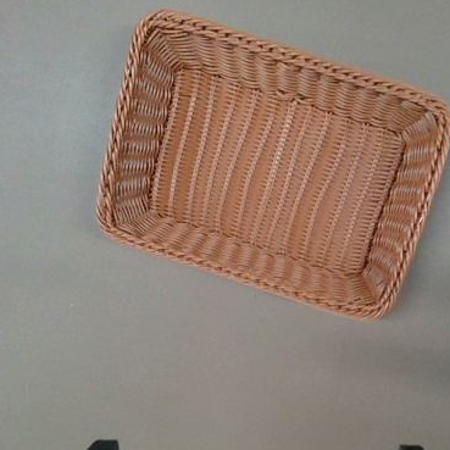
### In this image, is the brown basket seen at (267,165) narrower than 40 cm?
yes

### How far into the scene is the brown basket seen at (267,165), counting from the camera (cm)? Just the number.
55.1

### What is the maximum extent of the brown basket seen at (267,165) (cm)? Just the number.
34.3

